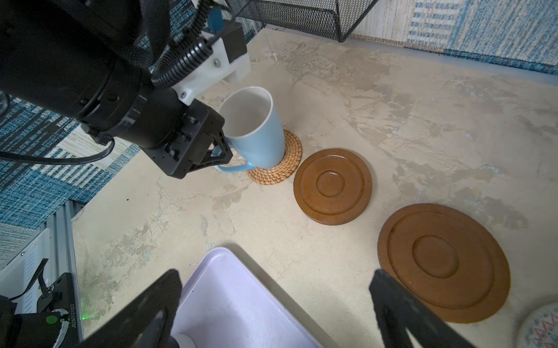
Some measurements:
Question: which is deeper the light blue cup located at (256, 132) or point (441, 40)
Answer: point (441, 40)

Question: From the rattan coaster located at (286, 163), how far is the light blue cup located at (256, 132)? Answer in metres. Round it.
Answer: 0.10 metres

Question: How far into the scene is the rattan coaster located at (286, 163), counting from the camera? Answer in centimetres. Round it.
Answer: 33 centimetres

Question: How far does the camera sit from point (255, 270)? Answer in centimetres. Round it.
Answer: 27 centimetres

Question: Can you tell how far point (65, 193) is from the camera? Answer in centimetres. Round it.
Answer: 52 centimetres

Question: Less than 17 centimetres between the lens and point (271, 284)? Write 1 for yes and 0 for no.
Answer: 0

